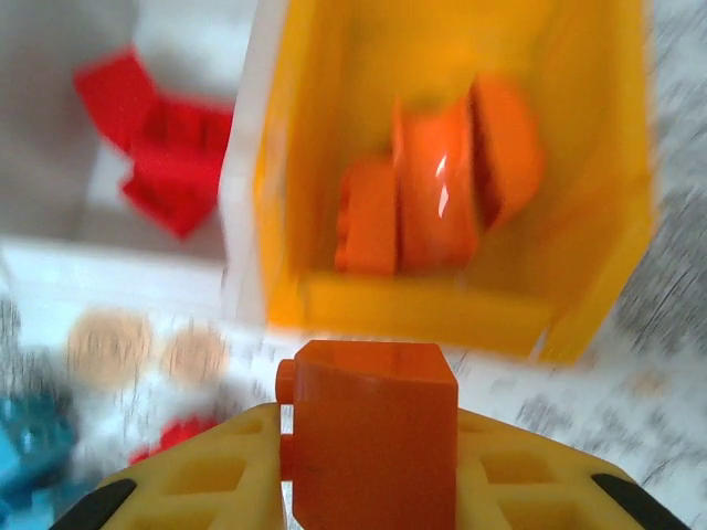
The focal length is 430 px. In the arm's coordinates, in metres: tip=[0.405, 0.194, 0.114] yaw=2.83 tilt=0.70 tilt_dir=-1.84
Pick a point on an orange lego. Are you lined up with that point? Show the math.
Orange lego: at (376, 442)
Going straight down, the gripper lands at: (362, 428)
Gap right in the picture ≈ 0.003 m
Gap up in the picture ≈ 0.001 m
Picture right, in the arm's axes = (cos(yaw), sin(yaw)) = (cos(2.83), sin(2.83)) = (-0.952, 0.307)
Picture up, in the arm's axes = (-sin(yaw), cos(yaw)) = (-0.307, -0.952)
Move = gap right * picture right + gap up * picture up = 0.003 * (-0.952, 0.307) + 0.001 * (-0.307, -0.952) = (-0.003, 0.000) m
Target = tip + move = (0.405, 0.194) + (-0.003, 0.000) = (0.402, 0.194) m
Distance to move = sqrt((-0.003)^2 + 0.000^2) = 0.003 m
Lined up (within 0.02 m)? 0.003 < 0.02, so yes
